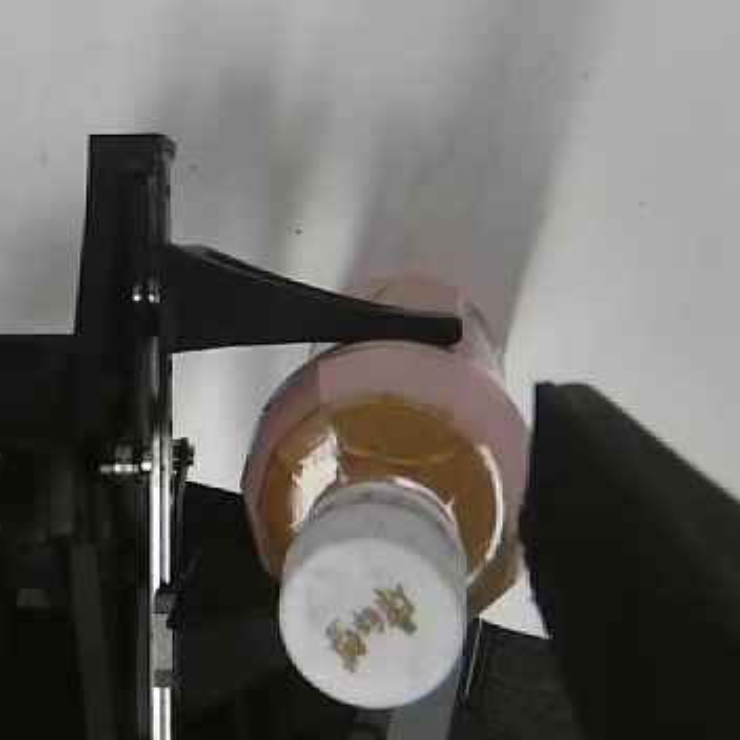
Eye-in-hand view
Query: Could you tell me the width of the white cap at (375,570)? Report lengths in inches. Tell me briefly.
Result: Roughly 1.1 in.
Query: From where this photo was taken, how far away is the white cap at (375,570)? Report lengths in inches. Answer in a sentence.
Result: That's 6.4 in.
